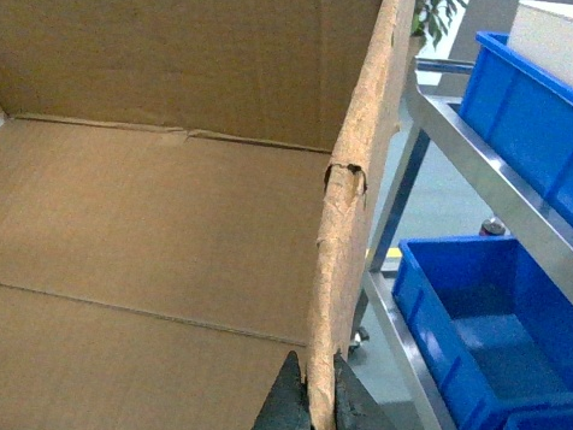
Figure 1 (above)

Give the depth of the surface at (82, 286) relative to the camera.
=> 29.4 cm.
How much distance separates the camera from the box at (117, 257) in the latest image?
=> 30.7 cm.
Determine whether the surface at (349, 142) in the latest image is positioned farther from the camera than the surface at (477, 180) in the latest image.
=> No.
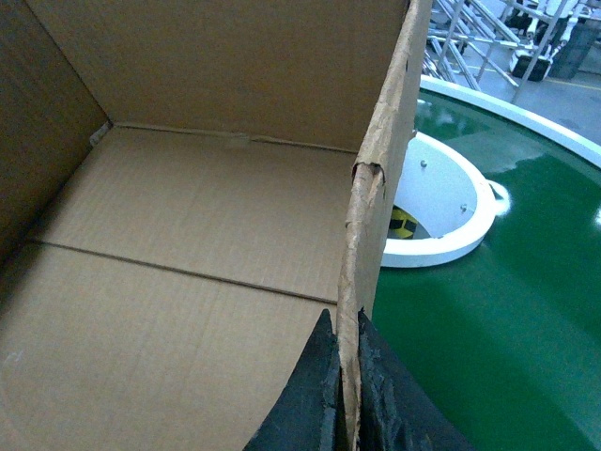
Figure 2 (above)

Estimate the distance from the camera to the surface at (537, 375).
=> 53.1 cm.
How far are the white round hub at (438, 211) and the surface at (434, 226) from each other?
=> 4.2 cm.
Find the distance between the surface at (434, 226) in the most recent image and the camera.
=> 99.4 cm.
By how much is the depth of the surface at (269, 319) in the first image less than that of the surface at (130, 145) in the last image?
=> 9.1 cm.
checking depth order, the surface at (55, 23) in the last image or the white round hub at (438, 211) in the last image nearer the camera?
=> The surface at (55, 23) in the last image.
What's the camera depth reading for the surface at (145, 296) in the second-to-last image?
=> 28.9 cm.
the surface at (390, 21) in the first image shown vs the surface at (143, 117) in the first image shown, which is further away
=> The surface at (143, 117) in the first image shown.
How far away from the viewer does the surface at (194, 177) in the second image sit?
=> 34.2 cm.
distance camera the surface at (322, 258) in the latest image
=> 28.8 cm.
